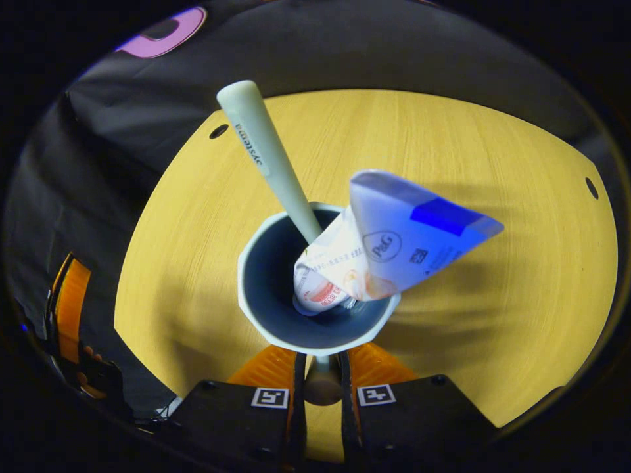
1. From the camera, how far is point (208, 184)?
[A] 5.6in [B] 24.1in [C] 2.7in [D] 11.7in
[D] 11.7in
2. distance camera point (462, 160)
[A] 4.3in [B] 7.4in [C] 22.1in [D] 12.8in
[B] 7.4in
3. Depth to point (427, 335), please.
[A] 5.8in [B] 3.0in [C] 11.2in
[A] 5.8in
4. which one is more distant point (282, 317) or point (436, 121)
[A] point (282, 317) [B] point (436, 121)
[B] point (436, 121)
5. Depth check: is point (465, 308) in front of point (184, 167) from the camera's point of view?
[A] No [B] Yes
[B] Yes
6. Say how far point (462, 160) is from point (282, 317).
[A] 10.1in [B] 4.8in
[A] 10.1in
